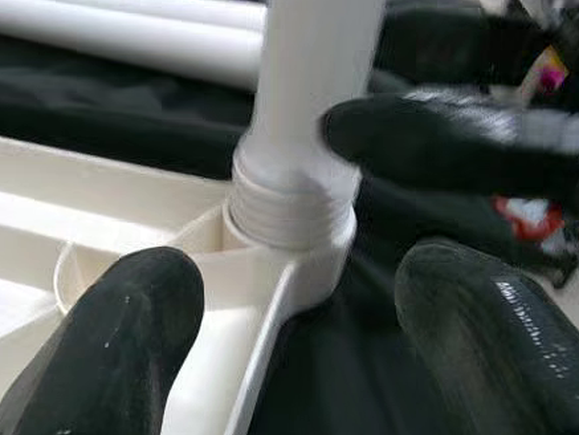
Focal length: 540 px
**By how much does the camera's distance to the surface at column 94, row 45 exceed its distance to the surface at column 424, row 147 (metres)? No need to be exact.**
0.19 m

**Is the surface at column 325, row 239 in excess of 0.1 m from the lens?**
Yep

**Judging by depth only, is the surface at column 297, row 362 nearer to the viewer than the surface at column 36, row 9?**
Yep

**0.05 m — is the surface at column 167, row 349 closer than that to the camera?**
Nope

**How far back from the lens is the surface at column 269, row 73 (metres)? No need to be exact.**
0.18 m

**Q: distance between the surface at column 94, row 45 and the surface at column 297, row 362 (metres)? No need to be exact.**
0.24 m

